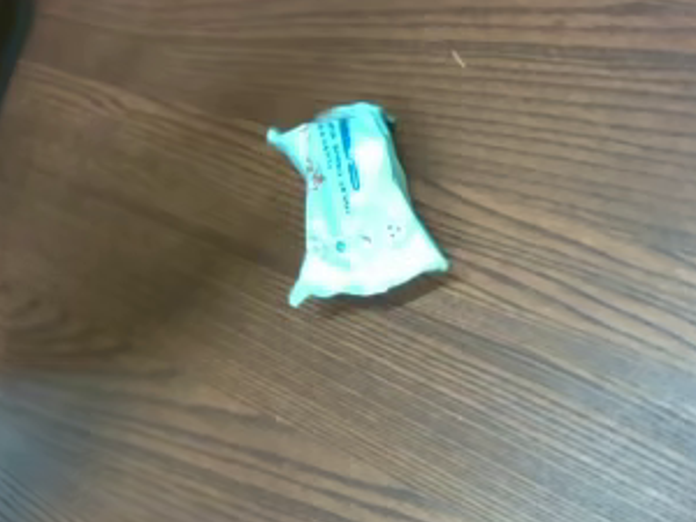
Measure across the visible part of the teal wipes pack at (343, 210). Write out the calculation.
Actual span ≈ 10.3 cm
Endpoints: (312, 121), (372, 294)
Span in pixels = √((372 − 312)² + (294 − 121)²) = 183 px
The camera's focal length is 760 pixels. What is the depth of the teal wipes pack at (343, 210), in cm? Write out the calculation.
Depth = focal length × actual span / span in pixels = 760 × 10.3 / 183 = 42.8 cm
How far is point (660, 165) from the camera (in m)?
0.374
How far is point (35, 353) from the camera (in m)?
0.535
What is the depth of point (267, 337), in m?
0.455
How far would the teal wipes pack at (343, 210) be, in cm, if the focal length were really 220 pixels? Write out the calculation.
Depth = focal length × actual span / span in pixels = 220 × 10.3 / 183 = 12.4 cm
